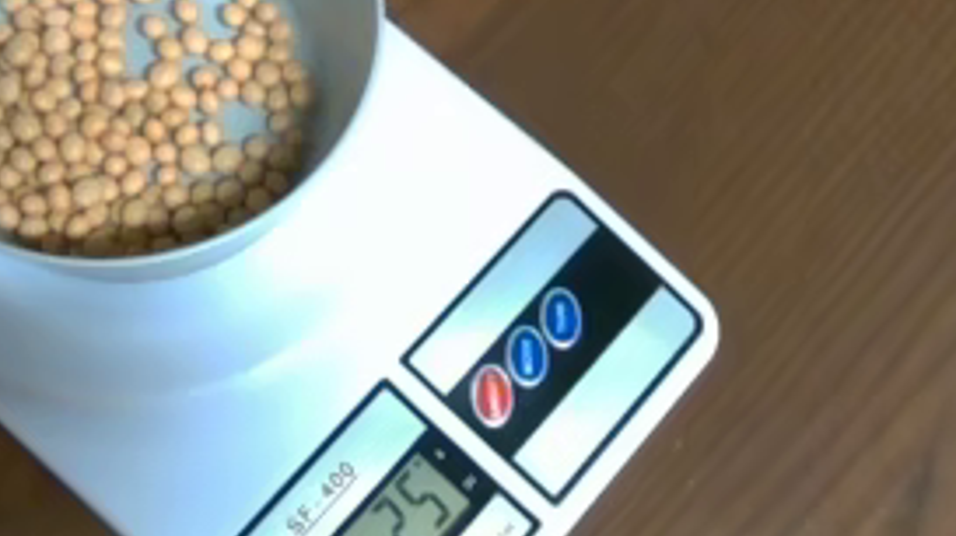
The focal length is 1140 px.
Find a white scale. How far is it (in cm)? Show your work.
Location: (362, 404)
Endpoints: (77, 495), (460, 85)
Apparent size = sqrt((460 - 77)^2 + (495 - 85)^2) = 561 px
True size: about 15.0 cm
Depth = focal length * true size / apparent size = 1140 * 15.0 / 561 = 30.5 cm
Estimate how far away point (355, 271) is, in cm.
29.6
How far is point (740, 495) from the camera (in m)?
0.315
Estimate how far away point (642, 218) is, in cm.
33.6
